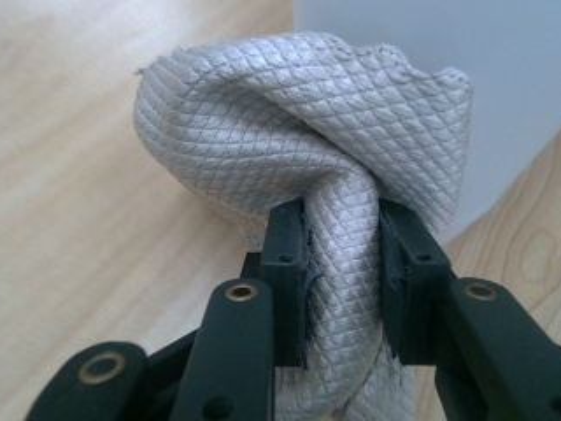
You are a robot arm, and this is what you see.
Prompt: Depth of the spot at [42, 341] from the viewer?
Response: 6 inches

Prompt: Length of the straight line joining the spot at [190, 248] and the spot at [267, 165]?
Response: 3 inches

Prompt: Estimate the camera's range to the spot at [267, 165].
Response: 3 inches

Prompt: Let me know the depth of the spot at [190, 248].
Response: 6 inches

